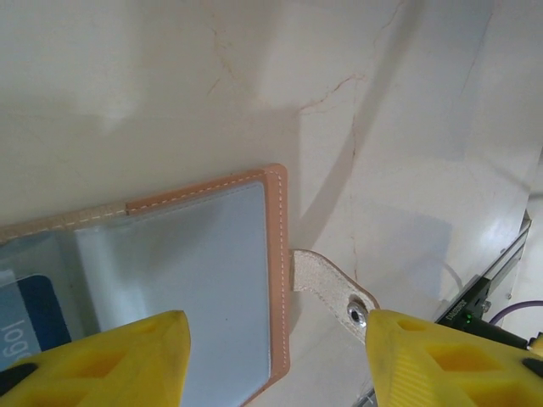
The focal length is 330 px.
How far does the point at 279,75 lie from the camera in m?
0.118

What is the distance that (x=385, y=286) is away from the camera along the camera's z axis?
0.227 m

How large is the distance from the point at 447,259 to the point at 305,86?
249mm

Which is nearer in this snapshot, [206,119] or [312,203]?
[206,119]

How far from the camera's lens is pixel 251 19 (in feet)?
0.345

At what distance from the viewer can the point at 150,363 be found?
68mm

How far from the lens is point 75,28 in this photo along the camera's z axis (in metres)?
0.075

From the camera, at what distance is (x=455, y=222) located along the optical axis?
0.291m

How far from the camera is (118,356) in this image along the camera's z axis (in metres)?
0.071

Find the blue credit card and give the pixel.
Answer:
[42,309]

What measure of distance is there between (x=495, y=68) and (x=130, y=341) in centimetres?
30.9

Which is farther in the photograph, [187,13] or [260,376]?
[260,376]

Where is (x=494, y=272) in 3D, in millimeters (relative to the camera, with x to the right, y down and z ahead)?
(307, 96, 456)

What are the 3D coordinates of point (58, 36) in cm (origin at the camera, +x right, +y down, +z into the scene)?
(-4.8, -3.7, 7.4)

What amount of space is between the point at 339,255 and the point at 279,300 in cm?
4.5

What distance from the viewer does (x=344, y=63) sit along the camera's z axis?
5.49 inches

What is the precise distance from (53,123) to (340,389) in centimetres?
22.7

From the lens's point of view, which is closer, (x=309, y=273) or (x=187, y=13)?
(x=187, y=13)
